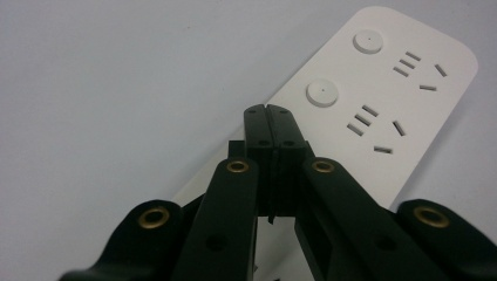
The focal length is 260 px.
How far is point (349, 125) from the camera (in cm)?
11.5
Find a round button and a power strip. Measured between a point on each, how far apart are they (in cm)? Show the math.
Round button: pixel (368, 40), depth ≈ 13.2 cm
Power strip: pixel (372, 96), depth ≈ 12.1 cm
Difference across the image ≈ 3.2 cm
Depth difference = 13.2 − 12.1 = 1.1 cm
Distance = √(difference across the image² + depth difference²) = √(3.2² + 1.1²) = 3.4 cm
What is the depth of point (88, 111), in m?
0.159
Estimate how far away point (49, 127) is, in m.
0.155
